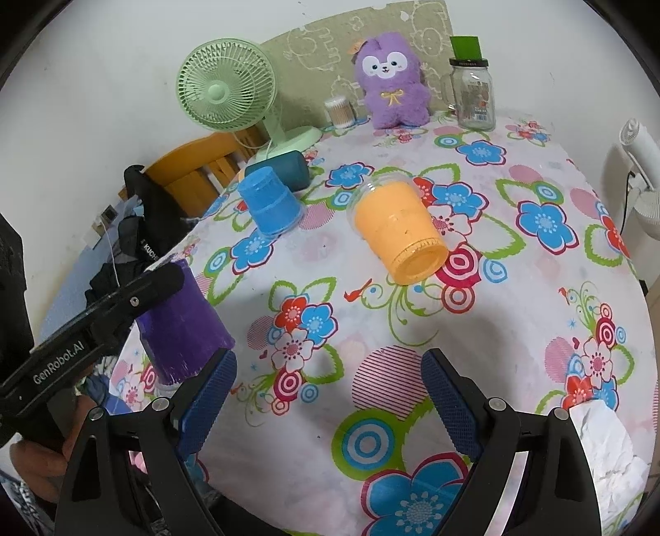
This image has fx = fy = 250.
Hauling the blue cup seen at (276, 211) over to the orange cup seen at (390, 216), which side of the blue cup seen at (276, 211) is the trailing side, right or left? left
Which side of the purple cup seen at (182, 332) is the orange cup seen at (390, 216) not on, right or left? left
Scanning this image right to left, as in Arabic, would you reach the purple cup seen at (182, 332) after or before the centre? after
